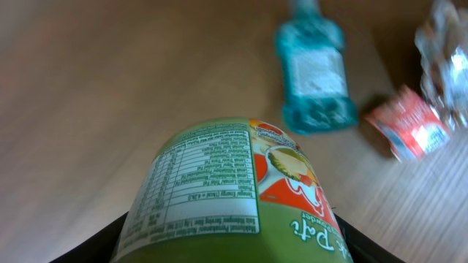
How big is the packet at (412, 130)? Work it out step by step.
Actual size ≈ 7.2 cm
Edges: (390, 101), (429, 152)
Size in pixels = sqrt((429 - 390)^2 + (152 - 101)^2) = 64 px
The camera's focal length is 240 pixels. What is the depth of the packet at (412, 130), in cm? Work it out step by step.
Depth = focal length * actual size / size in pixels = 240 * 7.2 / 64 = 27.0 cm
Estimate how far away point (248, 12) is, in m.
0.331
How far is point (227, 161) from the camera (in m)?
0.069
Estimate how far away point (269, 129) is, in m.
0.088
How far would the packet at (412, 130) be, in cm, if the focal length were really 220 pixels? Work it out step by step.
Depth = focal length * actual size / size in pixels = 220 * 7.2 / 64 = 24.8 cm
